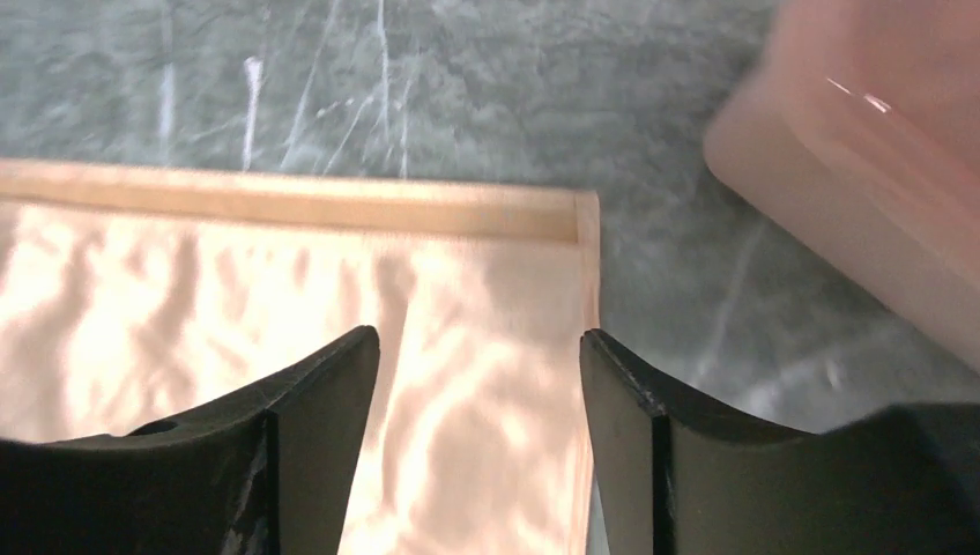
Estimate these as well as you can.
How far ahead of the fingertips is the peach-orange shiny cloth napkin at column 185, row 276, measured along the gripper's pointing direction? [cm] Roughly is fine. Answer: 6 cm.
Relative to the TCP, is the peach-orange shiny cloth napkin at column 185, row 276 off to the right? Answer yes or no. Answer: No.
